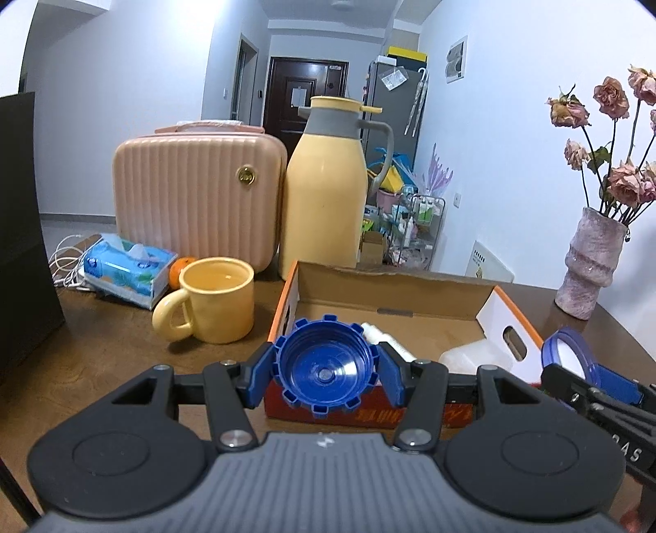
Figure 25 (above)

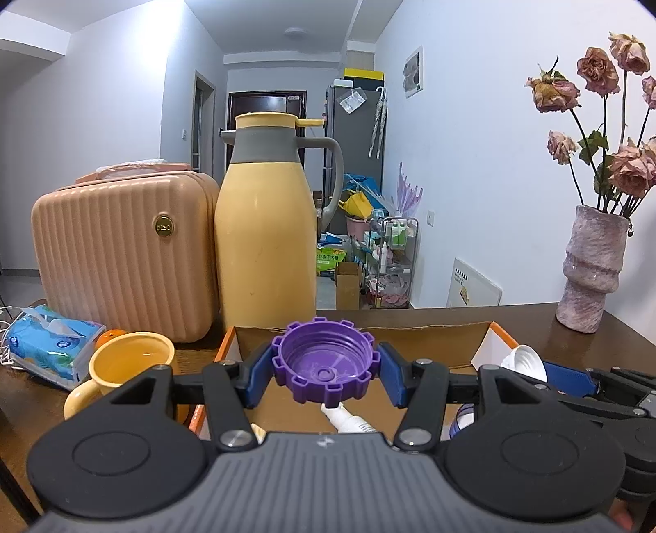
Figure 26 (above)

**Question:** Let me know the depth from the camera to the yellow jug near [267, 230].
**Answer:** 35.7 centimetres.

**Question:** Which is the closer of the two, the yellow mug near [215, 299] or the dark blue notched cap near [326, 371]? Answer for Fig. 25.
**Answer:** The dark blue notched cap.

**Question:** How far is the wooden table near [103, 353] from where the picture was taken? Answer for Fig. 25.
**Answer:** 30.2 centimetres.

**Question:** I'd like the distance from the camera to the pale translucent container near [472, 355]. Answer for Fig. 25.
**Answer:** 32.3 centimetres.

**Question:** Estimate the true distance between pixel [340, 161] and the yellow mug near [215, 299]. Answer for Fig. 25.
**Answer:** 27.1 centimetres.

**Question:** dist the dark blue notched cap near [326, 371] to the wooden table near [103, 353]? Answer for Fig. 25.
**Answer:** 32.6 centimetres.

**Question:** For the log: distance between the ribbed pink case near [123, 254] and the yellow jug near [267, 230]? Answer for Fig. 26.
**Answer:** 19.6 centimetres.

